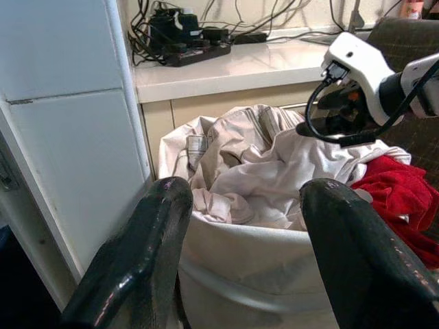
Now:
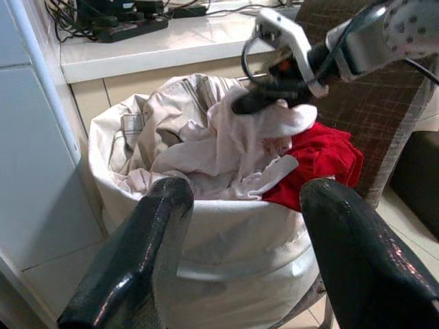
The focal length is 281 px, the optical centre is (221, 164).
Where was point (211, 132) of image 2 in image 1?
[273, 157]
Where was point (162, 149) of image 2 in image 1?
[223, 170]
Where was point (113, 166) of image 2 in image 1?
hidden
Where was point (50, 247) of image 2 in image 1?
hidden
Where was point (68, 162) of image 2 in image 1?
[139, 177]
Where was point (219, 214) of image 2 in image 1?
[284, 244]
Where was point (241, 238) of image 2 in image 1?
[304, 270]
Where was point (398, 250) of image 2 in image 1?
on the gripper
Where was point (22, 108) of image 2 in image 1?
[109, 126]
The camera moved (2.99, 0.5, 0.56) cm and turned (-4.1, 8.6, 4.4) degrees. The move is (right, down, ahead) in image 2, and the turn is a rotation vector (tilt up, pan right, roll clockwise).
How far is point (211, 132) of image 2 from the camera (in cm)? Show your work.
Match in image 1: (273, 157)
Lens distortion: small
Without the rotation = (273, 157) rotated by (4.1, -8.6, -4.4) degrees = (229, 135)
Shift in x = 229 - 211 = 18 px
Pixels from centre = 229 - 221 = 8 px
Depth = (focal length * move right - pixels from centre * move ahead) / shift = (281 * 2.99 - 8 * 0.56) / 18 = (840.19 - 4.48) / 18 = 835.71 / 18 = 46.4 cm
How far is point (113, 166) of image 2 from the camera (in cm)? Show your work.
Match in image 1: hidden, so can't triangulate
Depth by eye ~ 40.6 cm
